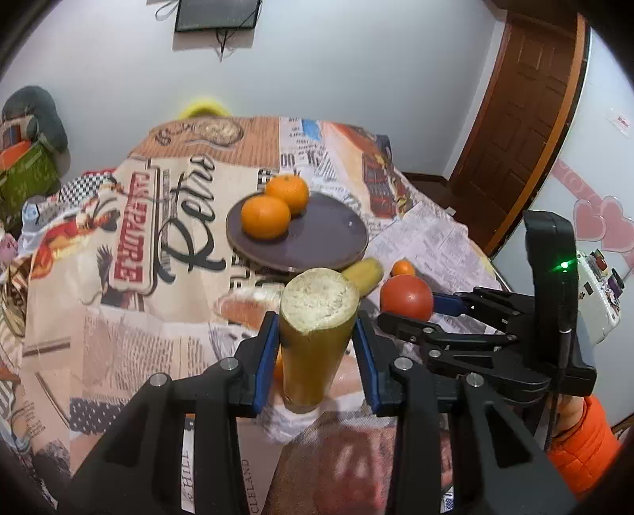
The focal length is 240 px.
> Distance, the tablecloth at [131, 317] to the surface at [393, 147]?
1.91 m
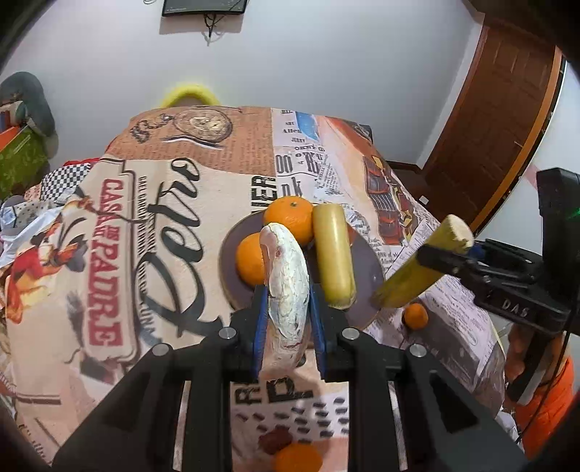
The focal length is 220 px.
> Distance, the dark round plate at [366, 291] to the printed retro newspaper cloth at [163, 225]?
0.25 m
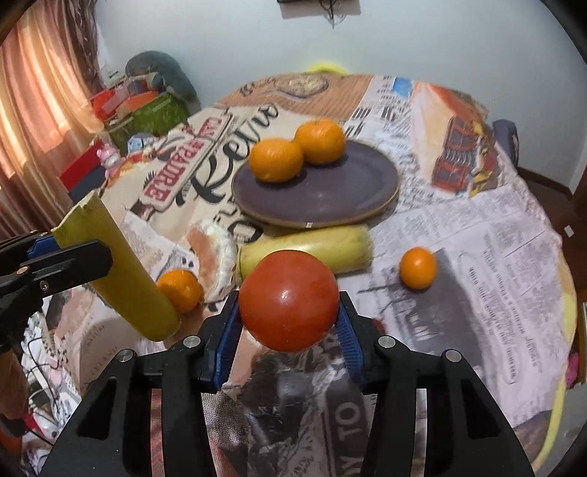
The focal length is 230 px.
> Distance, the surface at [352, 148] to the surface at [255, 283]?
0.26 m
